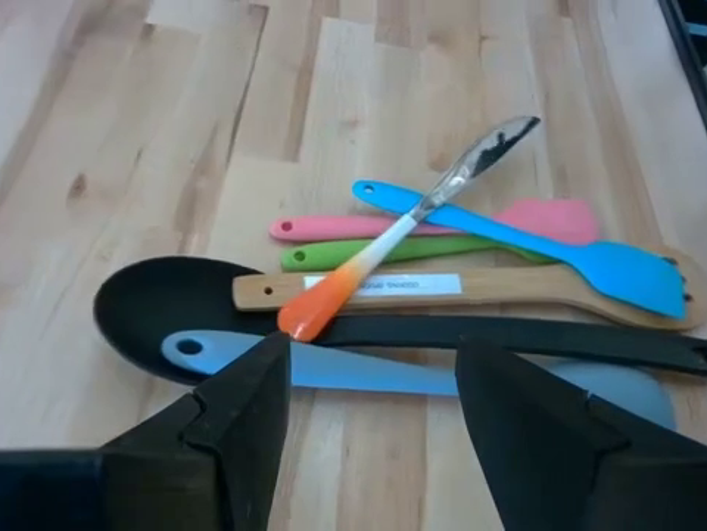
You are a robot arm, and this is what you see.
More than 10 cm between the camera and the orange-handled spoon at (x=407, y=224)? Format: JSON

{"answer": true}

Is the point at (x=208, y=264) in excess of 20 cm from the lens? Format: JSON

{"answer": true}

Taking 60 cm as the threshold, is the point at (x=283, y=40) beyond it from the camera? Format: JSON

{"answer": false}

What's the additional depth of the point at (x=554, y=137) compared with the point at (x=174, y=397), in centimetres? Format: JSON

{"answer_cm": 13.9}

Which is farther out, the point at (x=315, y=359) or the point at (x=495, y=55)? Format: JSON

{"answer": "point at (x=495, y=55)"}

